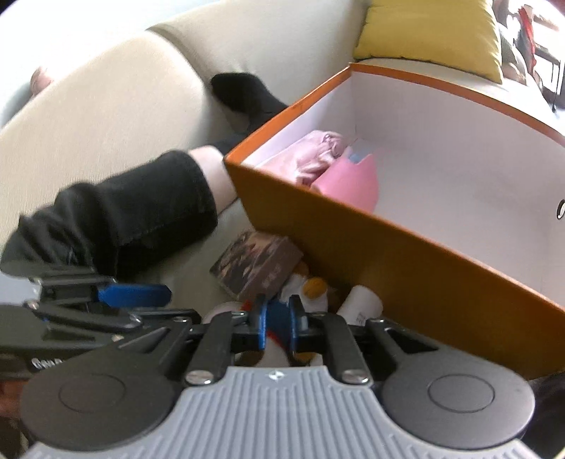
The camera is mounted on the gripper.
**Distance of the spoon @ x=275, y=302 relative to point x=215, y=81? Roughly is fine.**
Not in frame

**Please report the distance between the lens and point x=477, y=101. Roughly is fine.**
Around 7 in

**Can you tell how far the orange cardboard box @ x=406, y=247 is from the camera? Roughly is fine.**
Around 5 in

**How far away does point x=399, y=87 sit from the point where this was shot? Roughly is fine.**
Around 10 in

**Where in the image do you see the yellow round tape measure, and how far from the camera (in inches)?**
Not in this picture

